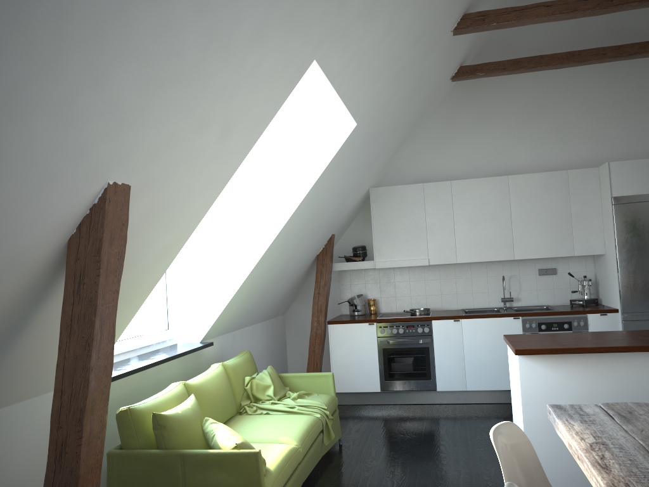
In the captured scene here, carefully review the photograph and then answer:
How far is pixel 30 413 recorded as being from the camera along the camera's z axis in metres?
2.71

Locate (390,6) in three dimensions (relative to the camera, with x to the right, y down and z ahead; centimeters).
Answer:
(40, -142, 336)

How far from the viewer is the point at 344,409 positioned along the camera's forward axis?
5913 mm

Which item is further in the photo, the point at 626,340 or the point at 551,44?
the point at 551,44

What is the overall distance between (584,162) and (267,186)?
386 centimetres

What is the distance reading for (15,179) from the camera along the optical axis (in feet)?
5.60

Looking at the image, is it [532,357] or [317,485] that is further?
[317,485]

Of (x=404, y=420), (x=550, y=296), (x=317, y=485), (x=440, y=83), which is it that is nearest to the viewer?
(x=317, y=485)

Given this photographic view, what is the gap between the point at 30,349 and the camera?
241 cm

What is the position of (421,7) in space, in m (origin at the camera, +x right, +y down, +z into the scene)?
(0.66, -1.61, 3.85)

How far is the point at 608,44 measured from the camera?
628 centimetres

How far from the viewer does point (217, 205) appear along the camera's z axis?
4571 mm

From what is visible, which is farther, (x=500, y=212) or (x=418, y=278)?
(x=418, y=278)

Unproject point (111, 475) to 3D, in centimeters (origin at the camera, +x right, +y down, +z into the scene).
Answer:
(-111, 121, 293)

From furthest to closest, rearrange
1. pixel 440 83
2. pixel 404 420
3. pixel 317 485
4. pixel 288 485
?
pixel 440 83, pixel 404 420, pixel 317 485, pixel 288 485

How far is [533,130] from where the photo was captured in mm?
6427

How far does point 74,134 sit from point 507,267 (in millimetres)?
5508

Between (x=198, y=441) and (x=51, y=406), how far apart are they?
2.53ft

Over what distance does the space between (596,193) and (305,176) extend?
329cm

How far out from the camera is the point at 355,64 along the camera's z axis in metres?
3.49

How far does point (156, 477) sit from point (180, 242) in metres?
1.21

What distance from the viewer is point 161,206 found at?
8.45 ft

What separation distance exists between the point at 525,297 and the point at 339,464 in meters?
3.22
